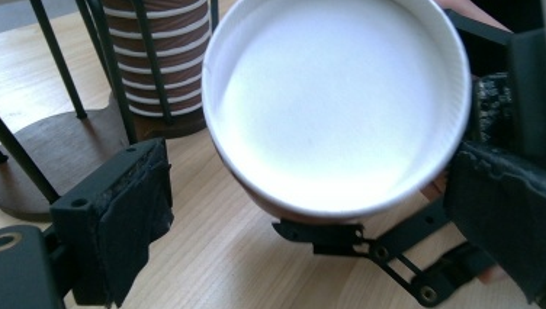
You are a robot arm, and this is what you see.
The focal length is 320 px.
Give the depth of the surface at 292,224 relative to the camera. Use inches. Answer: About 5.5 in.
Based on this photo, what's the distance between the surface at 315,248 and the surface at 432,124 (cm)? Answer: About 7.8 cm.
